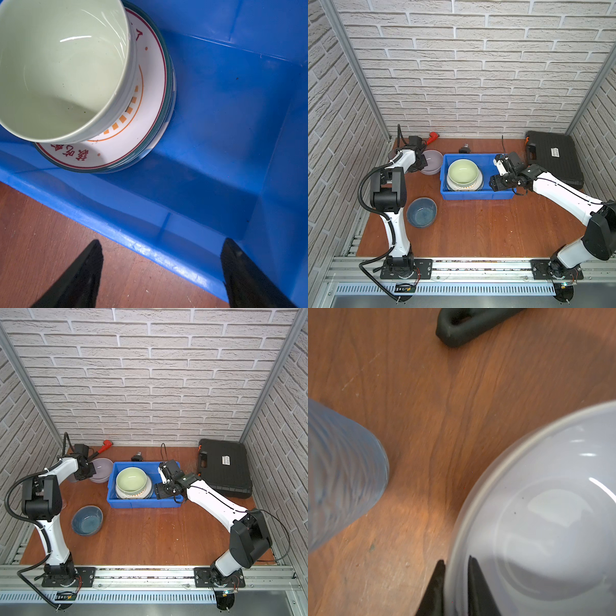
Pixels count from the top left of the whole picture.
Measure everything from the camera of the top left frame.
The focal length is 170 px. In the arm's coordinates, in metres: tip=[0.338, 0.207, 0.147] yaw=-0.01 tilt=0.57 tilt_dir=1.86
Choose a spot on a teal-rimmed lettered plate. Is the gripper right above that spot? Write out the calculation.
Teal-rimmed lettered plate: at (154, 101)
Going straight down, the gripper lands at: (178, 199)
Offset right in the image ≈ -0.024 m
Offset up in the image ≈ 0.109 m
Image right, in the arm's axes = (cos(yaw), sin(yaw)) = (cos(-0.01), sin(-0.01)) = (1.000, -0.010)
Image up, in the arm's axes = (-sin(yaw), cos(yaw)) = (0.010, 1.000)
Move = offset right × image right + offset up × image up = -0.024 × (1.000, -0.010) + 0.109 × (0.010, 1.000) = (-0.023, 0.109) m
Target = tip + move = (0.338, 0.207) + (-0.023, 0.109) = (0.315, 0.316) m
Distance to move = √((-0.023)² + 0.109²) = 0.111 m
Lined up (within 0.02 m)? 0.111 ≥ 0.02, so no
